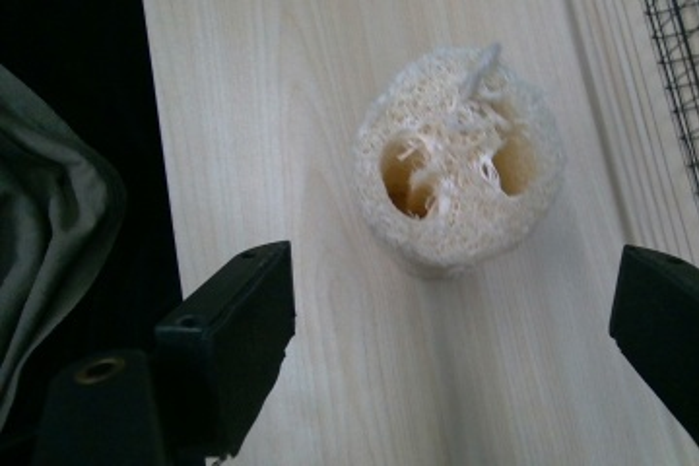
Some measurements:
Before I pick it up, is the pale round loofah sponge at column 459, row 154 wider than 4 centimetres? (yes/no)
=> Yes.
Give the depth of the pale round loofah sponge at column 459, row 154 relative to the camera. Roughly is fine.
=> Its depth is about 12 centimetres.
